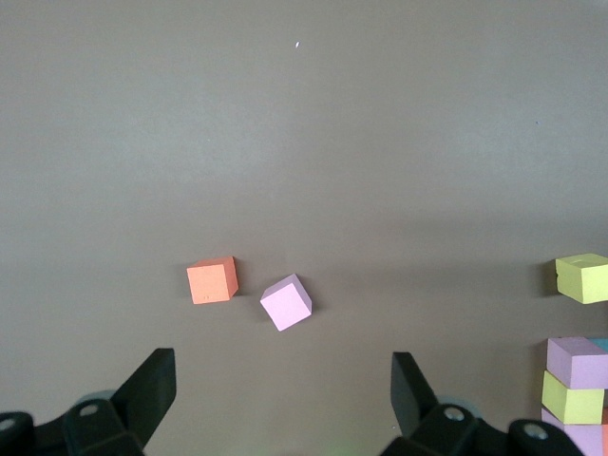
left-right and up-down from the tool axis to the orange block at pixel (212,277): 13.9 cm left, 4.6 cm down.
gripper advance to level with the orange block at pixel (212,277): 41.3 cm.
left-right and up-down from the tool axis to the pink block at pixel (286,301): 2.3 cm left, 8.3 cm down.
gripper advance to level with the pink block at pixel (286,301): 40.9 cm.
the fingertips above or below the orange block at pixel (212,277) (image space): Below.
